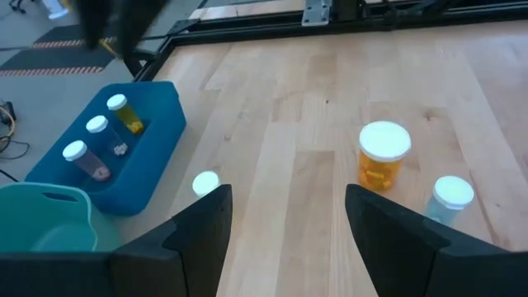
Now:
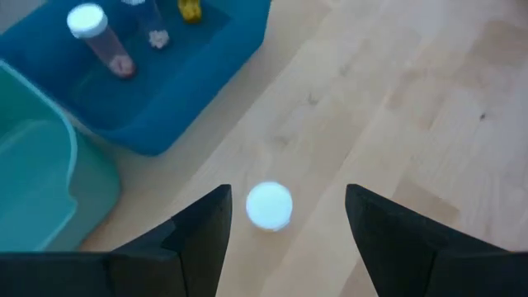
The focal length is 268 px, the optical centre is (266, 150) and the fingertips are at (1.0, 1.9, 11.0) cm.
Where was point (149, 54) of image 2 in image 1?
[117, 161]
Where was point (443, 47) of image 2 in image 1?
[291, 79]
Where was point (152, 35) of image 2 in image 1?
[115, 149]
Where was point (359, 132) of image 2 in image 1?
[261, 140]
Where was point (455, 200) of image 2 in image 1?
[330, 147]
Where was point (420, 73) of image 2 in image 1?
[284, 97]
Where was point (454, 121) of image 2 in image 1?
[313, 110]
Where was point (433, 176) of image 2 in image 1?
[313, 142]
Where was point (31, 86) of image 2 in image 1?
[52, 185]
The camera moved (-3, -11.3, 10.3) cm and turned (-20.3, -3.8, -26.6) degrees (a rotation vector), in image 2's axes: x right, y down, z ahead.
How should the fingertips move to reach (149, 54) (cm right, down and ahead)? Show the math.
In image 1: (117, 161)
Lens distortion: small
With the camera's turn undone = (117, 161) rotated by (20.3, 3.8, 26.6) degrees = (160, -2)
Parallax in y = -2 - 54 = -56 px
Pixels from centre = -2 - 150 = -152 px
Depth = (focal length * move down - pixels from centre * move ahead) / parallax = (268 * (-11.3) - (-152) * 10.3) / (-56) = (-3028.4 - (-1565.6)) / (-56) = -1462.8 / (-56) = 26.1 cm
Right of the camera = (x - centre x) * depth / focal length = (149 - 266) * 26.1 / 268 = -11.4 cm
Down from the camera = (y - centre y) * depth / focal length = (54 - 150) * 26.1 / 268 = -9.3 cm
From the fingertips = (right, down, depth) - fingertips = (-11.4, -9.3, 26.1) - (1.0, 1.9, 11.0) = (-12.4, -11.2, 15.1) cm
Would closing now pinch that exact spot? no
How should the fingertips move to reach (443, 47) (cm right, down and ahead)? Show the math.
In image 1: (291, 79)
Lens distortion: small
With the camera's turn undone = (291, 79) rotated by (20.3, 3.8, 26.6) degrees = (373, -8)
Parallax in x = 373 - 443 = -70 px
Pixels from centre = 373 - 266 = 107 px
Depth = (focal length * move right - pixels from centre * move ahead) / parallax = (268 * (-3) - 107 * 10.3) / (-70) = (-804 - 1102.1) / (-70) = -1906.1 / (-70) = 27.2 cm
Right of the camera ≈ 18.3 cm
Down from the camera ≈ -10.6 cm
From the fingertips = (right, down, depth) - fingertips = (18.3, -10.6, 27.2) - (1.0, 1.9, 11.0) = (17.3, -12.5, 16.2) cm
Would closing now pinch that exact spot? no
